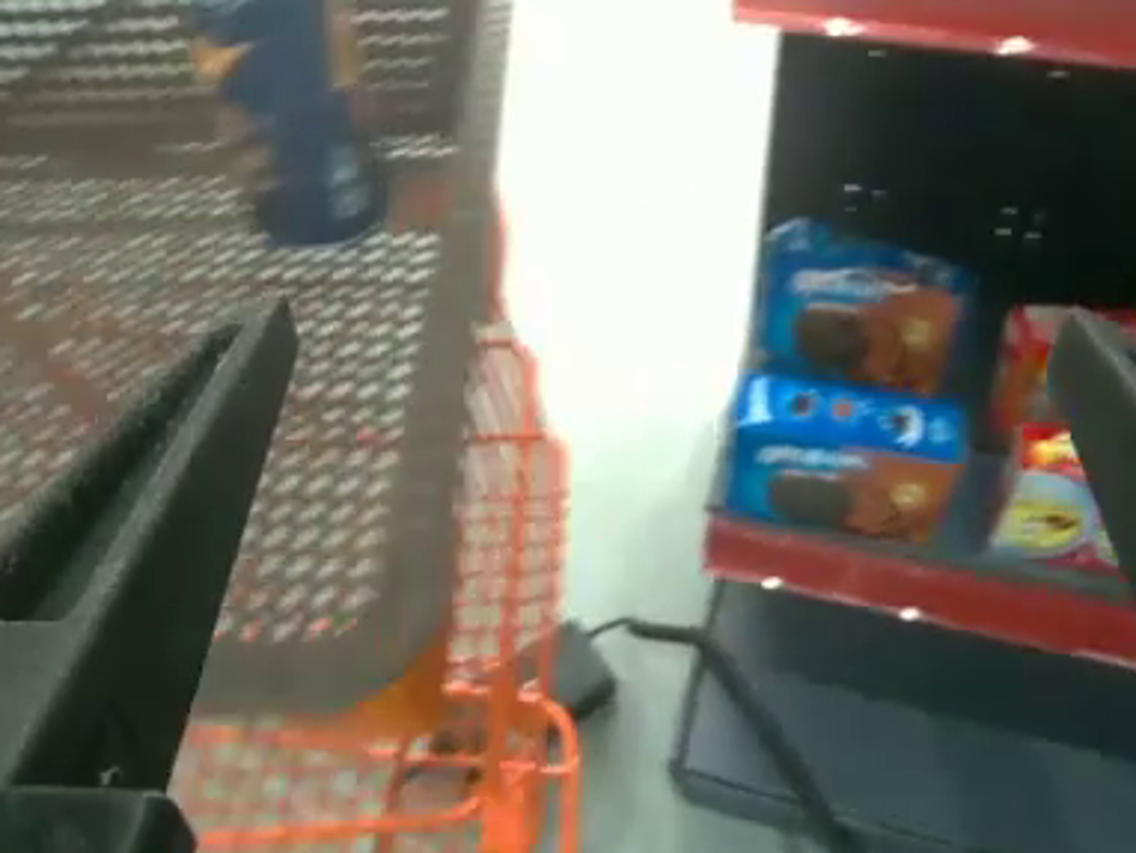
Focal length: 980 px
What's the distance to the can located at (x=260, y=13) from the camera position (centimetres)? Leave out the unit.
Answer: 33.2
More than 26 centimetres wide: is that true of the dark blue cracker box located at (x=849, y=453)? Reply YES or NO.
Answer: NO
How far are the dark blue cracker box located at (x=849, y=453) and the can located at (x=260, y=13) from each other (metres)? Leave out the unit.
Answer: 0.385
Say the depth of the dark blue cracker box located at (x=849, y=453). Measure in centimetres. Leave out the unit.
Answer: 56.1
